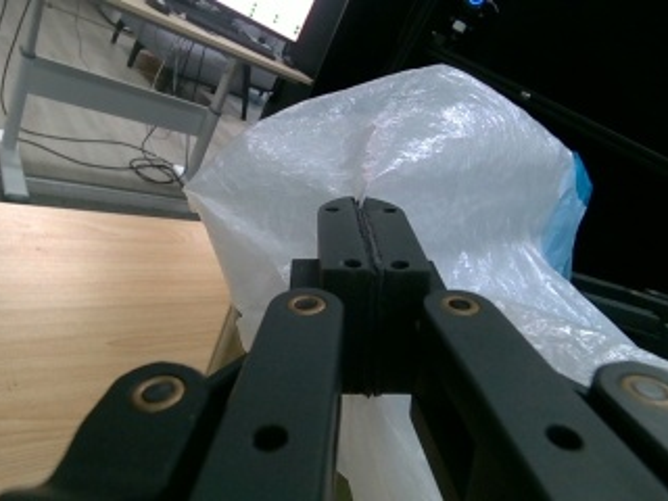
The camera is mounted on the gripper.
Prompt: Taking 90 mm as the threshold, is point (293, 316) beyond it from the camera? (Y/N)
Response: N

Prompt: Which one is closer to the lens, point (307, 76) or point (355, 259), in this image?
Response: Of point (307, 76) and point (355, 259), the shallower in depth is point (355, 259).

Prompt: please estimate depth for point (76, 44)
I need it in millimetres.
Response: Seen from the camera, point (76, 44) lies at a depth of 3210 mm.

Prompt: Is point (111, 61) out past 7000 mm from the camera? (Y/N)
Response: N

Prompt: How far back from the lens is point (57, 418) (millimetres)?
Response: Point (57, 418) sits 298 mm from the camera.

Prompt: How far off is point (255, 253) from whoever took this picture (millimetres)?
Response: The picture puts point (255, 253) at a depth of 160 mm.

